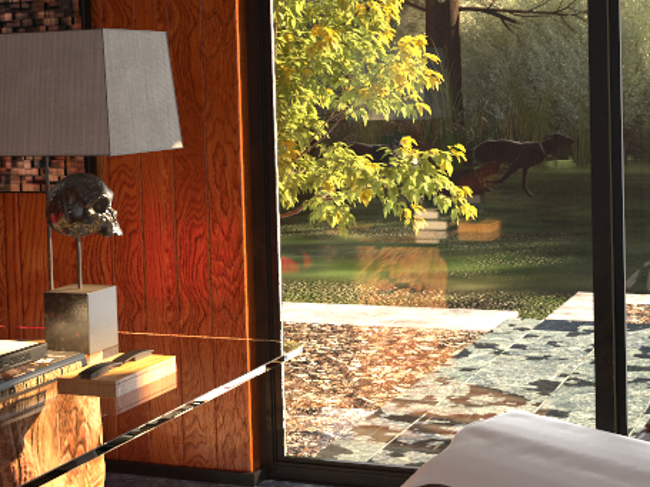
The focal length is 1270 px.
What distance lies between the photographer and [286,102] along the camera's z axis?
3886 millimetres

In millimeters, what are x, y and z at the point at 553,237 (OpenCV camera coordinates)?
(654, -17, 3615)

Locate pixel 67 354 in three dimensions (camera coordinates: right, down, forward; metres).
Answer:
(-0.55, 0.23, 2.73)

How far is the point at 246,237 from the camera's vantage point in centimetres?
393

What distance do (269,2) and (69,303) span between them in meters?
1.35

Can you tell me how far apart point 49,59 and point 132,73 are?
182 mm

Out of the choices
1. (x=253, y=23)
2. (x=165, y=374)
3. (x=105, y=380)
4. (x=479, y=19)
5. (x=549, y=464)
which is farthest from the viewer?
(x=253, y=23)

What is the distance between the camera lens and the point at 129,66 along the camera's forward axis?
9.21ft

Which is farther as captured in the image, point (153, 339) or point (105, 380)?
point (153, 339)

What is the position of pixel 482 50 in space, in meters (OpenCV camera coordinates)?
(0.45, -0.56, 3.62)

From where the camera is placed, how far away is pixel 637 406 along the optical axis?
3.63 m

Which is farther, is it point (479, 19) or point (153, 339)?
point (479, 19)

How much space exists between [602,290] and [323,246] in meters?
0.86

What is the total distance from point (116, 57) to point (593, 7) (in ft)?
4.68

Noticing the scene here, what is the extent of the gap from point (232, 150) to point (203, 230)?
271 mm

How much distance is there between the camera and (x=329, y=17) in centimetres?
380

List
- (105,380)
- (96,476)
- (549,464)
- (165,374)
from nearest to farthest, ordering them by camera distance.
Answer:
(549,464)
(105,380)
(165,374)
(96,476)

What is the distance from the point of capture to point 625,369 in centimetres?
362

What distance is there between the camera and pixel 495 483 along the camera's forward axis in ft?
7.76

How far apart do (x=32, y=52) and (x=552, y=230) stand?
5.19ft

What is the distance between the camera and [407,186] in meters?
3.77

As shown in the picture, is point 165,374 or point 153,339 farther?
point 153,339

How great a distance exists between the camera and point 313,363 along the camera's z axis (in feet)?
13.0
